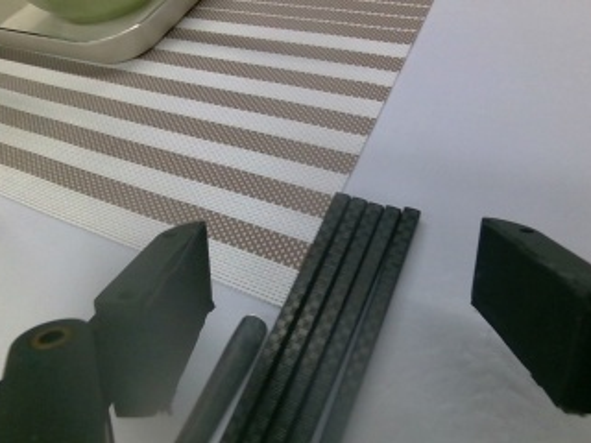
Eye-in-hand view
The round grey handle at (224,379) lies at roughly 122 millimeters from the camera.
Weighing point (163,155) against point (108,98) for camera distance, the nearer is point (163,155).
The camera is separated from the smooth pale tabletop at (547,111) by 164 millimeters.
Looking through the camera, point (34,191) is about 185 millimeters away.
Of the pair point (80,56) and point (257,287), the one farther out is point (80,56).
